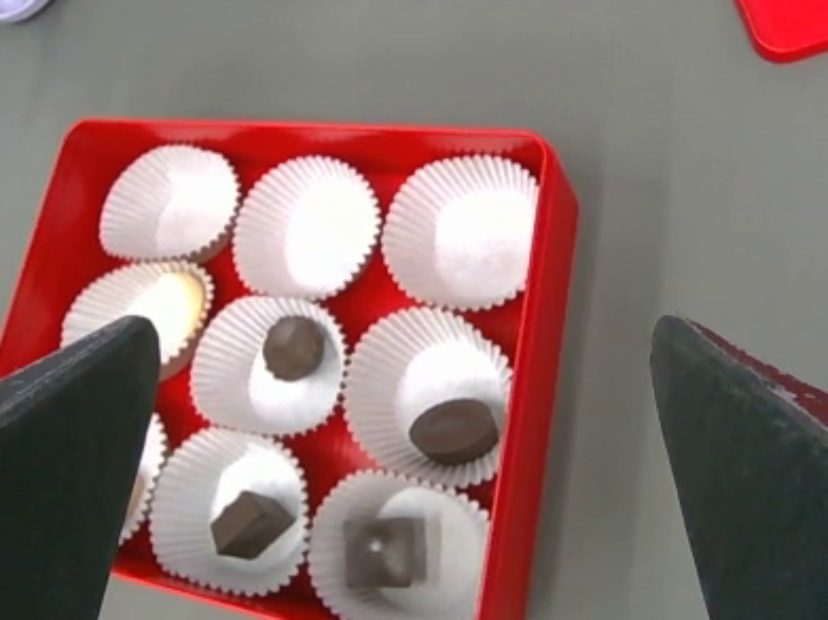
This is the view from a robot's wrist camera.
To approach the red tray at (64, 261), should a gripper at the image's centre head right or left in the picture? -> left
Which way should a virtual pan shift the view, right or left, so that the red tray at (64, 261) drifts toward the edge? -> right
